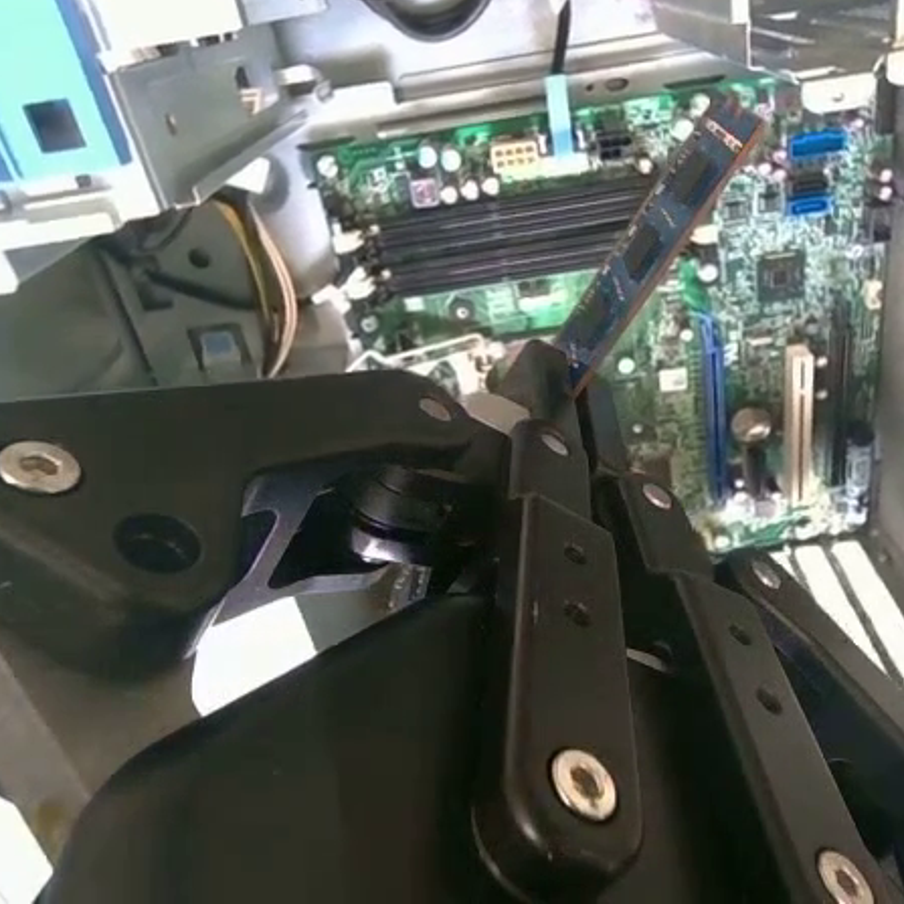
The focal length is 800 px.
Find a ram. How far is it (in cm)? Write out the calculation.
Position in the image: (664, 237)
Endpoints: (569, 354), (745, 109)
Apparent span = sqrt((745 - 569)**2 + (354 - 109)**2) = 302 px
Actual span ~ 5.3 cm
Depth = focal length * actual span / apparent span = 800 * 5.3 / 302 = 14.0 cm
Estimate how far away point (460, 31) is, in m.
0.319
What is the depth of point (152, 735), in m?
0.064
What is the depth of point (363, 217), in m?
0.346
